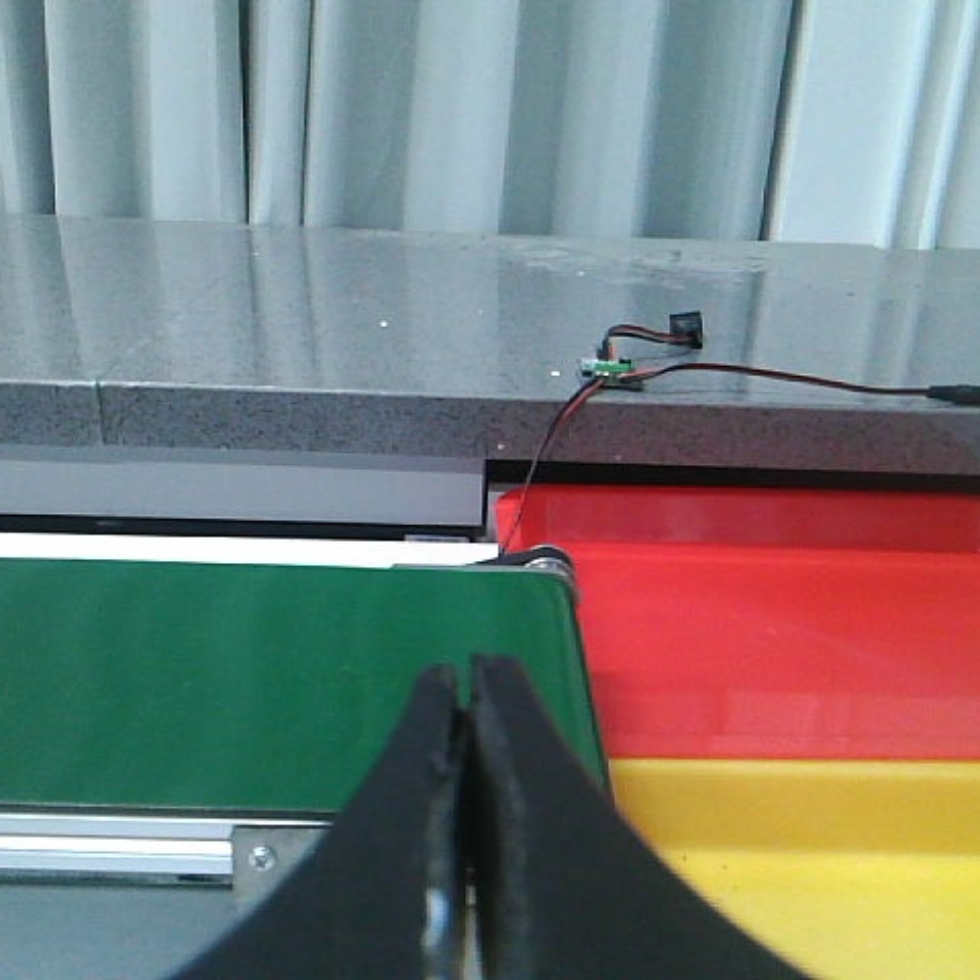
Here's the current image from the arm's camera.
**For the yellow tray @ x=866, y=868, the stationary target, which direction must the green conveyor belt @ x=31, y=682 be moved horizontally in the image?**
Right.

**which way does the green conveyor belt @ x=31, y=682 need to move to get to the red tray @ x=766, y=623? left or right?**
Right.

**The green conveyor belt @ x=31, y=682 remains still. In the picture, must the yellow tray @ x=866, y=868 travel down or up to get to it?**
Up.

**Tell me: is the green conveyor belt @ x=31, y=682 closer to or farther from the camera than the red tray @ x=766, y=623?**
Closer.

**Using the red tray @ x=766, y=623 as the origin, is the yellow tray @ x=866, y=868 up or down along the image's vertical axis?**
Down.

